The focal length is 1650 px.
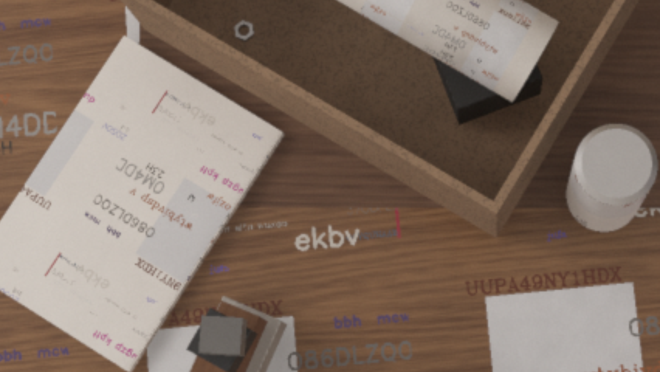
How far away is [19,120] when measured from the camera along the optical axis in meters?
1.222

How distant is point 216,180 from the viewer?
1190 millimetres

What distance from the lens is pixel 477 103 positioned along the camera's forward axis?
3.724ft

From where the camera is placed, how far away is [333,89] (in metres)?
1.200

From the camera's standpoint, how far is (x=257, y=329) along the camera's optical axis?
1.121m

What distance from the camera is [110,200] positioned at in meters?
1.195

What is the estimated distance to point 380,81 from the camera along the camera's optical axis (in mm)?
1197

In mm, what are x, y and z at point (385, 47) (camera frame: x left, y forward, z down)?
(-40, 1201, -101)

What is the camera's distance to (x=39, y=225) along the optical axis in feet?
3.928

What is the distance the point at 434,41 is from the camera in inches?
42.69
